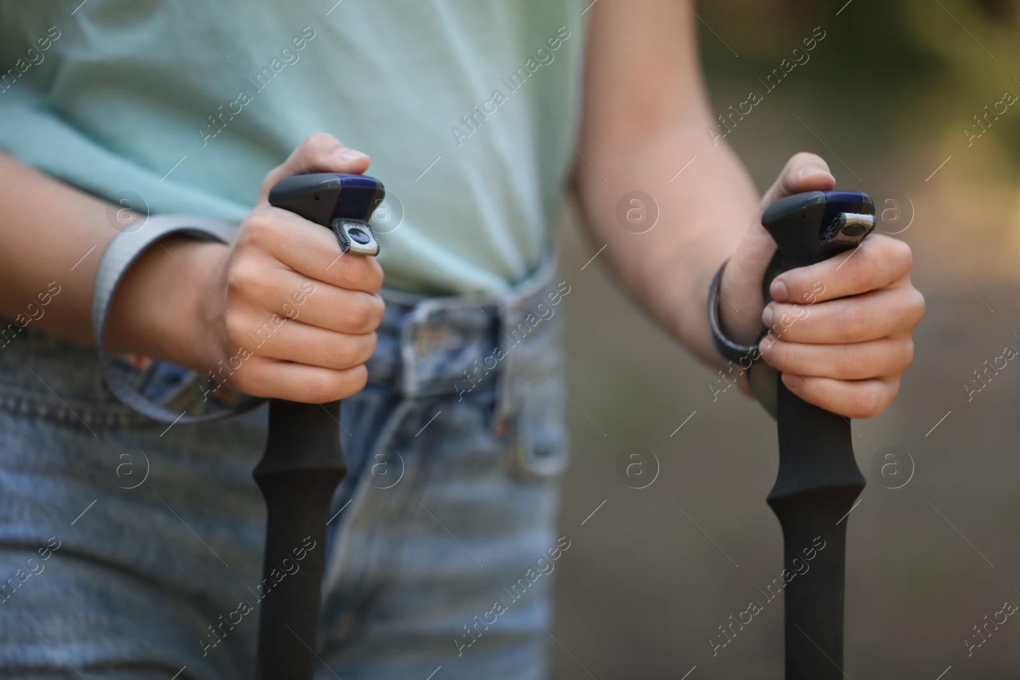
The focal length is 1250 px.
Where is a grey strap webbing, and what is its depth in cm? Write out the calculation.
Pixel: (110, 282)
Opposite edges: (149, 215), (155, 419)
Size in the image = sqrt((155 - 149)^2 + (419 - 215)^2) = 204 px
Physical size: about 8.2 cm
Distance from the camera = focal length * physical size / size in the image = 1250 * 8.2 / 204 = 50.2 cm
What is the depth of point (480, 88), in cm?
60.9
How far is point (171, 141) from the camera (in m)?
0.568
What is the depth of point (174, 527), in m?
0.556
